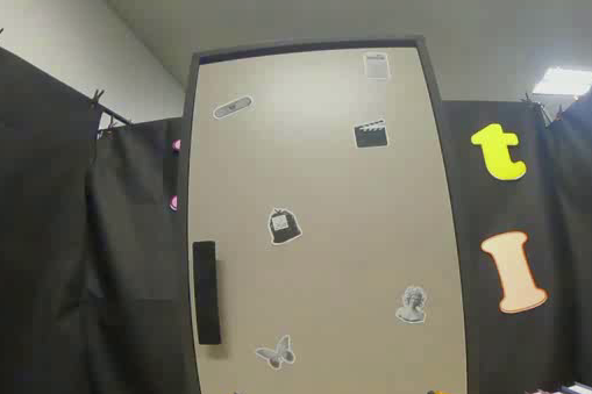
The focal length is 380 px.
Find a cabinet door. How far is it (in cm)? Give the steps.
Location: (330, 270)
Edge pixels: (194, 296), (460, 276)
Apparent size = √((460 - 194)² + (296 - 276)²) = 267 px
Actual size ≈ 32.8 cm
Distance from the camera = focal length × actual size / apparent size = 380 × 32.8 / 267 = 46.7 cm
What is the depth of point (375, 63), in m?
0.511
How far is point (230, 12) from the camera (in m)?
1.811
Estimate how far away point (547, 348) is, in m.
1.029
